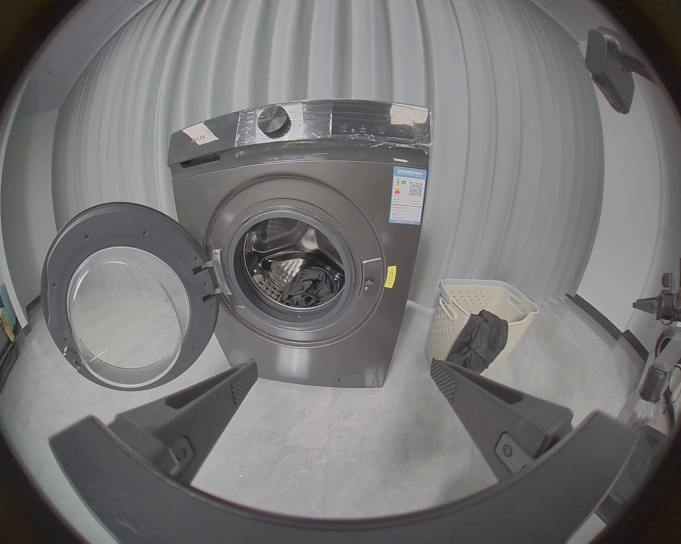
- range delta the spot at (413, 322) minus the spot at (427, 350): 226 millimetres
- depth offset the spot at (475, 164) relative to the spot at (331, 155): 436 millimetres
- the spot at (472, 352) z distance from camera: 442 millimetres
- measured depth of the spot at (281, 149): 296 millimetres
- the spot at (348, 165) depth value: 308 millimetres
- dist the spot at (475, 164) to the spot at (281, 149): 980 millimetres
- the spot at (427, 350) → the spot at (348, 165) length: 799 millimetres
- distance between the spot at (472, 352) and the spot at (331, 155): 628 millimetres
